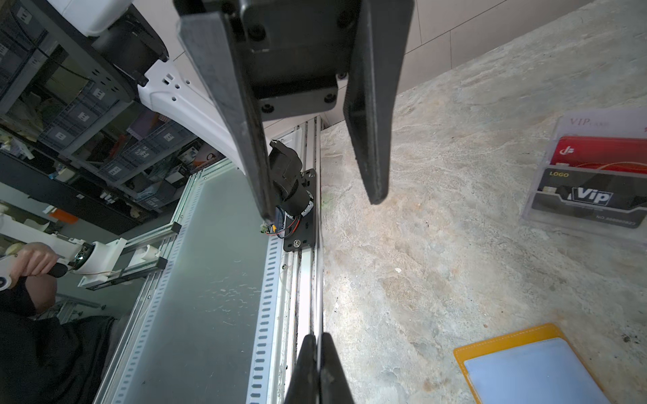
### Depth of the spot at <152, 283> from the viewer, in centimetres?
roughly 66.2 centimetres

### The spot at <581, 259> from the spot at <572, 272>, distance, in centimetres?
roughly 1.8 centimetres

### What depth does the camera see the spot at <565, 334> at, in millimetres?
roughly 237 millimetres

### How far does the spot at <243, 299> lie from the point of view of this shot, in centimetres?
roughly 46.7 centimetres

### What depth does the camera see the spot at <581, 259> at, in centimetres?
roughly 25.9 centimetres

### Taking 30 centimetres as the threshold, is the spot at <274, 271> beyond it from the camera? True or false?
true

